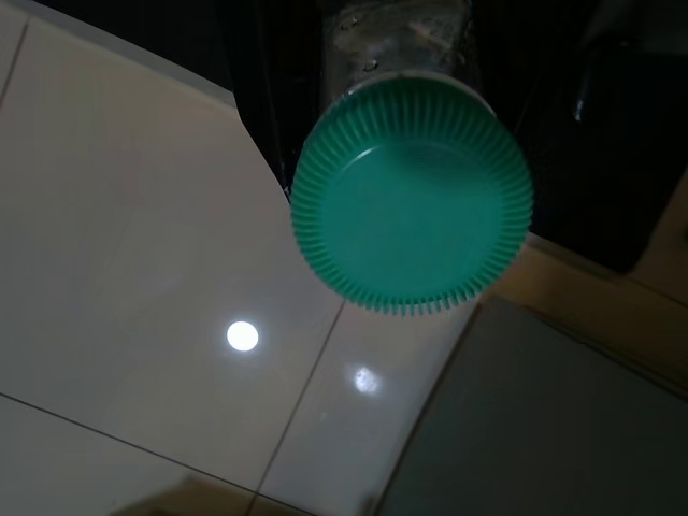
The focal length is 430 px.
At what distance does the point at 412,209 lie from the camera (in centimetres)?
6.4

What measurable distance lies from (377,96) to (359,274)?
27 millimetres

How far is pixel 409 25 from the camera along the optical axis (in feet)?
0.24

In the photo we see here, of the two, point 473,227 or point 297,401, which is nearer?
point 473,227

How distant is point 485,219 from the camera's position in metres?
0.07

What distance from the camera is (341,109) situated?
2.45 inches

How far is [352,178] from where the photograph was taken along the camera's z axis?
0.203ft

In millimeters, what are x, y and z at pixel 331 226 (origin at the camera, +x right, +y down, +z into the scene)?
(-2, -6, 66)

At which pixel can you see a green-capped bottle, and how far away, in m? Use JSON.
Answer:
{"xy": [412, 195], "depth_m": 0.063}

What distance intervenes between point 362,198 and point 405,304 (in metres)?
0.02

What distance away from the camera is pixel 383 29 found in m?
0.07

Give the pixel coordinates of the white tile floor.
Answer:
[129,246]

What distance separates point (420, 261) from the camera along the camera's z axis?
0.225 feet

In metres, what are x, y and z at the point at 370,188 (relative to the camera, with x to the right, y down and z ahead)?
(0.004, -0.011, 0.062)

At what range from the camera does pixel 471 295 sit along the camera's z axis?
73 mm

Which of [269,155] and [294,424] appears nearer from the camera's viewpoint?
[269,155]

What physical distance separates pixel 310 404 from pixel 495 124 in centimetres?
63.8
